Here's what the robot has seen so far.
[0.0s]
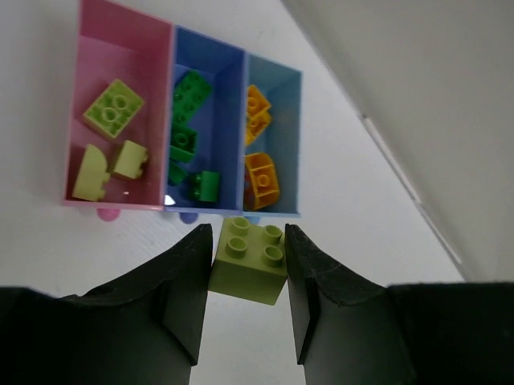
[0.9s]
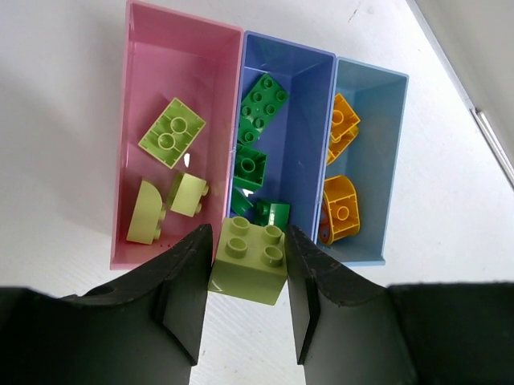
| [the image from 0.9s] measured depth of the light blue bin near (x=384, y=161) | 284 millimetres |
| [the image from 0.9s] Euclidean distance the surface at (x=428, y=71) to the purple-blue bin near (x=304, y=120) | 200 millimetres |
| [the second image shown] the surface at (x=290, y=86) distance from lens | 300 millimetres |
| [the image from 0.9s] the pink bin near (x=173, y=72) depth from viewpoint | 262 millimetres |
